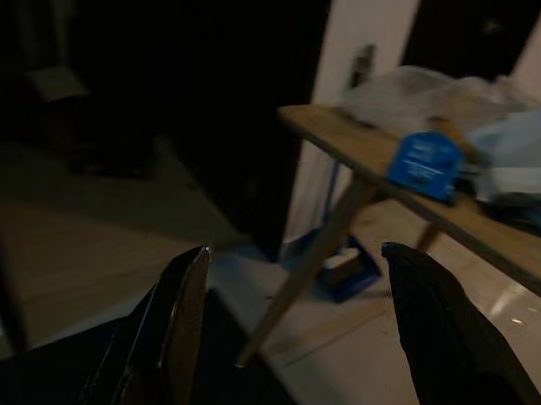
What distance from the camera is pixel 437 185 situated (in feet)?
1.384

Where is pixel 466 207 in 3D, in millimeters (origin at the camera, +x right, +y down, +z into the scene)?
(217, 5, 419)

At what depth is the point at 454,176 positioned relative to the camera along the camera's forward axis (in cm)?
42.7

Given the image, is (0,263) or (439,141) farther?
(0,263)

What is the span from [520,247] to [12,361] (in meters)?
1.081

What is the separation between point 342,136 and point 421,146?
12.6cm

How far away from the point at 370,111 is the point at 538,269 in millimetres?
341

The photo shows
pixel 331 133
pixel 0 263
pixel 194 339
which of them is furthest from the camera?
pixel 0 263

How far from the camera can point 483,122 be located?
58.0cm

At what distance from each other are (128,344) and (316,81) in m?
1.093

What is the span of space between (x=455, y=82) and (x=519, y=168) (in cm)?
20.1

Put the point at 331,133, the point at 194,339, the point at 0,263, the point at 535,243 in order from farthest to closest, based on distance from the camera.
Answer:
the point at 0,263 → the point at 331,133 → the point at 535,243 → the point at 194,339

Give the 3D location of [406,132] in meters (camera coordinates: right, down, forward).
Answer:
(0.206, -0.106, 0.575)

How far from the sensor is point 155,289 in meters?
0.085

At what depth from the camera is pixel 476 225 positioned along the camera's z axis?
0.386 m

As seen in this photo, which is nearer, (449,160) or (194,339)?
(194,339)

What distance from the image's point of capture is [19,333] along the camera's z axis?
93.6 centimetres

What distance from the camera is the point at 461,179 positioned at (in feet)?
1.532

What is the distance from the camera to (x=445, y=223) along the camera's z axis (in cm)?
39.8

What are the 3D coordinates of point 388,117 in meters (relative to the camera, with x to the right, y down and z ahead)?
(0.183, -0.131, 0.587)

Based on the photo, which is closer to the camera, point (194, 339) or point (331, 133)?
point (194, 339)

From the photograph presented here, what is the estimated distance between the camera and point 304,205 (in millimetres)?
1310

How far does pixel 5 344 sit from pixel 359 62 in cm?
120.8
